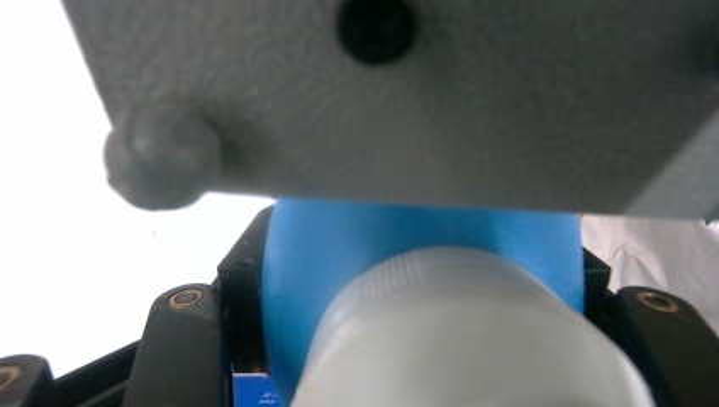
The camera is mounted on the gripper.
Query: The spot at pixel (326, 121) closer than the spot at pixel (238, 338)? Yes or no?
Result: yes
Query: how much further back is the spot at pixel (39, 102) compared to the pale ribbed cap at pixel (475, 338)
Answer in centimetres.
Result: around 25.7 cm
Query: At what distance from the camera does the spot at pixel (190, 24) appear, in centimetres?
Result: around 4.5 cm
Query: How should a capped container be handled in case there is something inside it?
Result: Keep it upright with the cap closed, and grip its body firmly without crushing it.
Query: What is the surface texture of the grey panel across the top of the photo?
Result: It has a fine, grainy, slightly bumpy texture.
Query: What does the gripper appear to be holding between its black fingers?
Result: It appears to be holding a rounded blue container with a whitish cap.
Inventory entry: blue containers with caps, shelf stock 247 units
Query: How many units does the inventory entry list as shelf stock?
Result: The entry lists 247 units as shelf stock.
